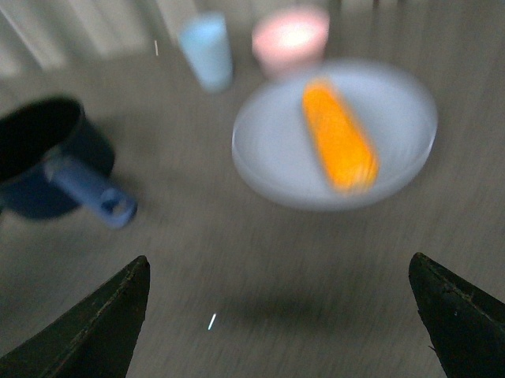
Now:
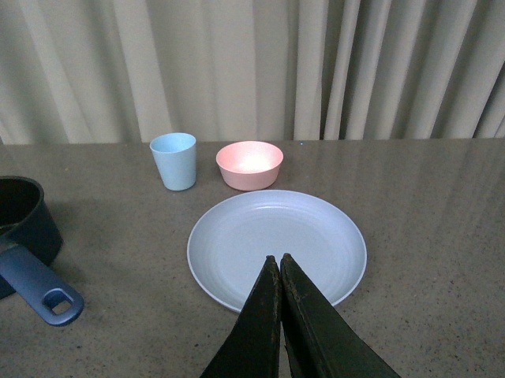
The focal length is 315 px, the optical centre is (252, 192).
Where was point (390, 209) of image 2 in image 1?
[467, 67]
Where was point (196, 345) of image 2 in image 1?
[254, 230]
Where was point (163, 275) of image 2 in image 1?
[214, 171]
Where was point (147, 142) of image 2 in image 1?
[175, 34]
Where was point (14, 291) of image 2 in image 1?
[86, 200]
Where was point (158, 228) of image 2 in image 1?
[202, 126]
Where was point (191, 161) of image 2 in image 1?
[224, 46]
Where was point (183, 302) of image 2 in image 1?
[236, 194]
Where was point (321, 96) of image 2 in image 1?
out of view
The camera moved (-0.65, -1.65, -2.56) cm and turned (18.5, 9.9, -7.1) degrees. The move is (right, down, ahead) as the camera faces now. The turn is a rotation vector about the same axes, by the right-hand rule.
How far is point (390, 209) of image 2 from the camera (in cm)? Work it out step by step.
Match in image 1: (467, 67)
Lens distortion: small
With the camera's turn undone = (467, 67) rotated by (-18.5, -9.9, 7.1) degrees = (392, 201)
Disparity in y = 201 - 209 = -8 px, too small to triangulate
Depth by eye: about 49.3 cm
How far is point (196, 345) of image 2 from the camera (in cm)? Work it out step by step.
Match in image 1: (254, 230)
Lens distortion: small
With the camera's turn undone = (254, 230) rotated by (-18.5, -9.9, 7.1) degrees = (184, 339)
Disparity in x = 184 - 196 = -12 px
Pixels from centre = 184 - 252 = -68 px
Depth = (focal length * move right - pixels from centre * move ahead) / disparity = (315 * (-0.65) - (-68) * (-2.56)) / (-12) = (-204.75 - 174.08) / (-12) = -378.83 / (-12) = 31.6 cm
